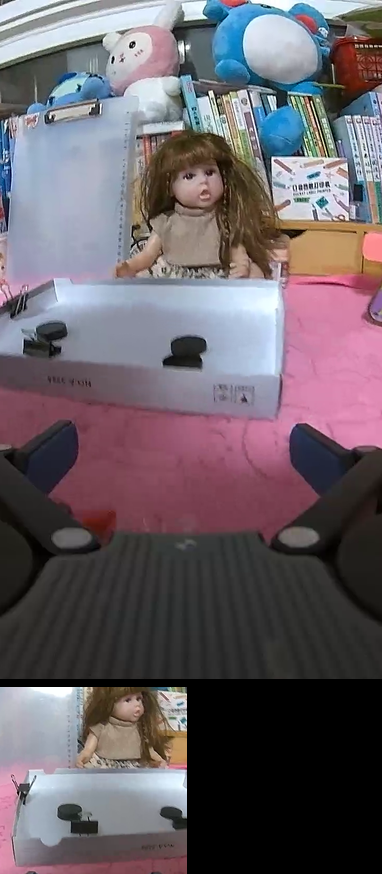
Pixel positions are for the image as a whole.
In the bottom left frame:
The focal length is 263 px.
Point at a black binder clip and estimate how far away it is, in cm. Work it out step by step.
Location: (85, 826)
Edges: (70, 827), (98, 827)
Span in pixels = 98 - 70 = 28 px
Real span ≈ 3.3 cm
Depth = focal length × real span / span in pixels = 263 × 3.3 / 28 = 31.0 cm
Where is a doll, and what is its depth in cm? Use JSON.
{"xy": [125, 732], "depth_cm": 50.9}
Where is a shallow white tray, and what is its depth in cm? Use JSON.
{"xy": [132, 846], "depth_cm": 26.8}
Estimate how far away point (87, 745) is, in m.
0.517
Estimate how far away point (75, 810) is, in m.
0.353
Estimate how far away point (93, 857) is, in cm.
26.6
